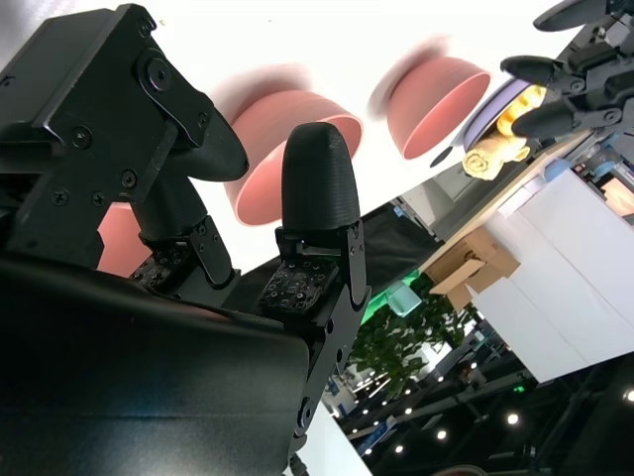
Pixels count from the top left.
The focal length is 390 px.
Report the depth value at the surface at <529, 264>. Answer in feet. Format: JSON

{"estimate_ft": 7.1}

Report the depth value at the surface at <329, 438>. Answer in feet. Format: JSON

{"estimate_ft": 6.4}

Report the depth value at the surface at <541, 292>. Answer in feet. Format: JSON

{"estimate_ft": 7.2}

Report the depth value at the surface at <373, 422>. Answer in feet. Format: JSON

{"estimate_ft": 16.9}

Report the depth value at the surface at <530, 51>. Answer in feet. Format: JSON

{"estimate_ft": 2.0}

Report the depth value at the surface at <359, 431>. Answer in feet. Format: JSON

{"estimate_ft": 17.0}

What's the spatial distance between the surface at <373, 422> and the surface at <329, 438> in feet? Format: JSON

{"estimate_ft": 11.7}

